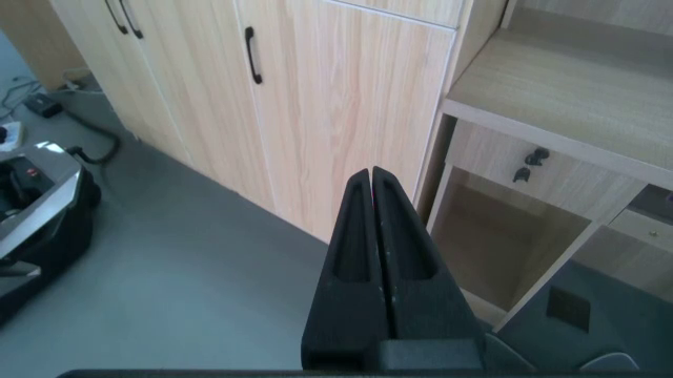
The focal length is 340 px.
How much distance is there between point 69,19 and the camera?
978mm

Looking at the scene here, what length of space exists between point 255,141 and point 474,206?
0.731 m

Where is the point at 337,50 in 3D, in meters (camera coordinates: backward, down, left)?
(-0.611, -0.263, 0.002)

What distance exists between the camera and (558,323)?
1.028 metres

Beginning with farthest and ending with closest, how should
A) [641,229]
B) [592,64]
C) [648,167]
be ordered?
[592,64], [641,229], [648,167]

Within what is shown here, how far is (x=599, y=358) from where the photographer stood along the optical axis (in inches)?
38.22

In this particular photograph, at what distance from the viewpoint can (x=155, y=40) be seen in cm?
84.4

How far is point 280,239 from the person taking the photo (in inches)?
43.86

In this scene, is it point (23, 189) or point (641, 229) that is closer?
point (641, 229)

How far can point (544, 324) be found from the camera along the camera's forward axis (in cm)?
102.6

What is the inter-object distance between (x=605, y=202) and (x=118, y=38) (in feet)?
3.868

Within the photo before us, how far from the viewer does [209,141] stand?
1.032 m

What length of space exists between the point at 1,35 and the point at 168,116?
3.896 feet

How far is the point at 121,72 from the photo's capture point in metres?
1.028

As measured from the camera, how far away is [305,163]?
0.863 meters

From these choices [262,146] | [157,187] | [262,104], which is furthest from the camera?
[157,187]

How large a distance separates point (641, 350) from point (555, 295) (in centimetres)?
24.1

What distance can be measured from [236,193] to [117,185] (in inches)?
17.07

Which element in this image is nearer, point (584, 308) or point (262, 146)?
point (262, 146)

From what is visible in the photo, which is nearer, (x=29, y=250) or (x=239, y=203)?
(x=29, y=250)

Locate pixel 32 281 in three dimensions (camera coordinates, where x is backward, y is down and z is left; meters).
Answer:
(-0.951, 0.233, 0.855)

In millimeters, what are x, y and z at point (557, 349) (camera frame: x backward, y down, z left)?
(-986, 433, -629)

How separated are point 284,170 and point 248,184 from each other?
201mm
